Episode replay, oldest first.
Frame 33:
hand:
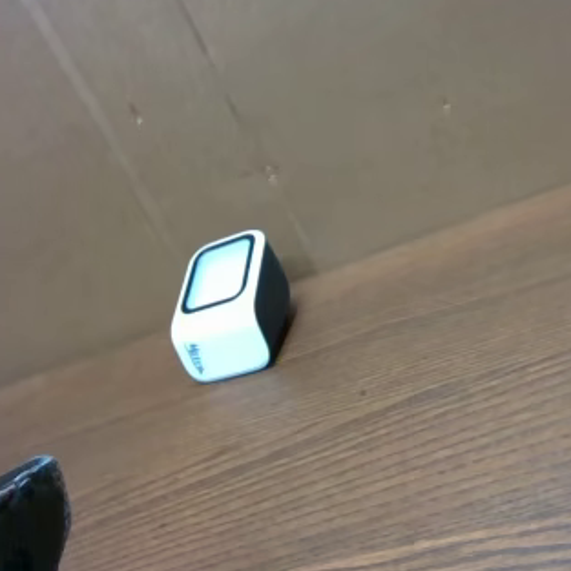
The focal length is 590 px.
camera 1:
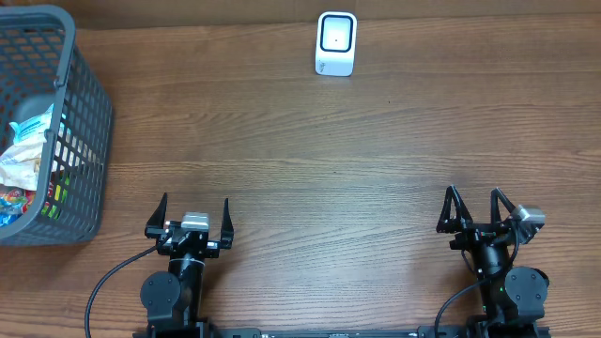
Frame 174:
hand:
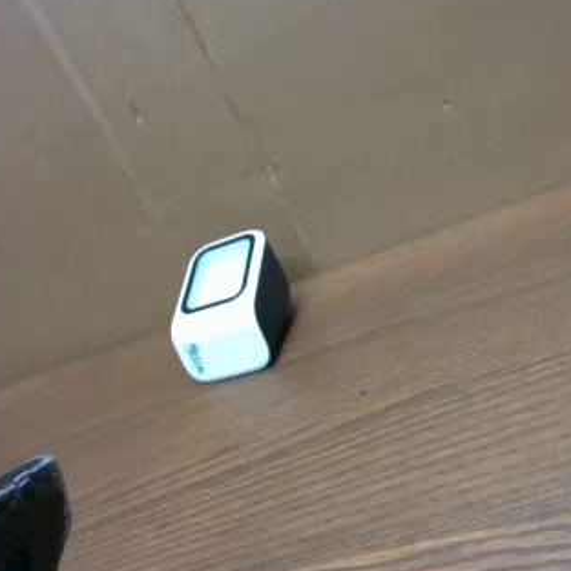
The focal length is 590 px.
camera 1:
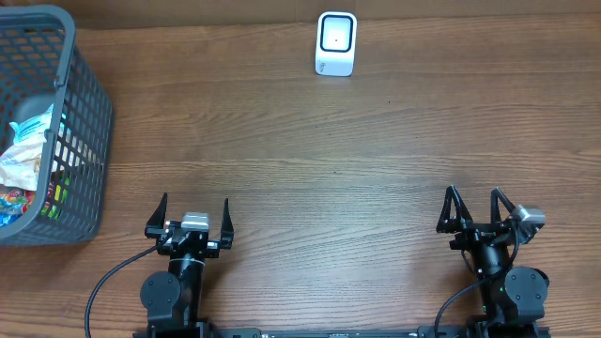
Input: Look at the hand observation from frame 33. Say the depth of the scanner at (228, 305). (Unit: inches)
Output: Roughly 20.4 inches
